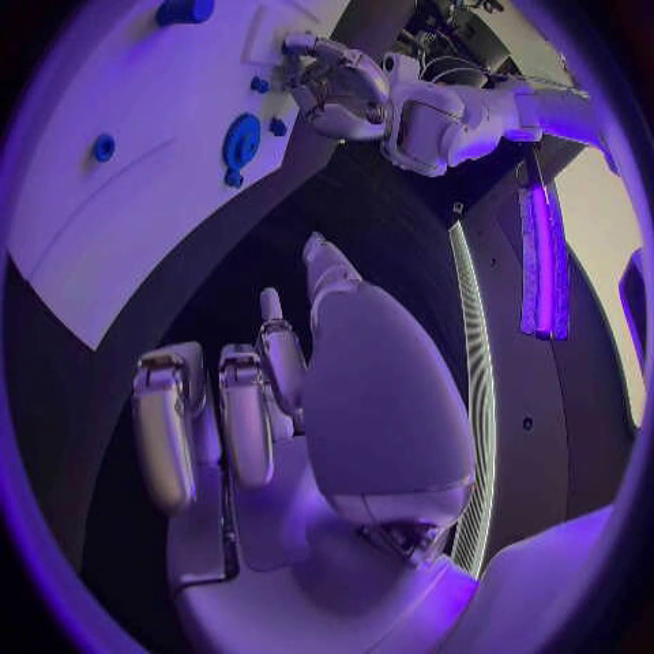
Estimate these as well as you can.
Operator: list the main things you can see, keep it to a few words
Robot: two robot hands, blue parts, white table
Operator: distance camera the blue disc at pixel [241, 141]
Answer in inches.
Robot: About 6.3 inches
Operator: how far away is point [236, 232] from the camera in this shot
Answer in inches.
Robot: About 13.0 inches
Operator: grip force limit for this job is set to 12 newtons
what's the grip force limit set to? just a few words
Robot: 12 newtons
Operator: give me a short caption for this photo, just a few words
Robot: robot hands by a white table
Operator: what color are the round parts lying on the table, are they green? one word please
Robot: blue
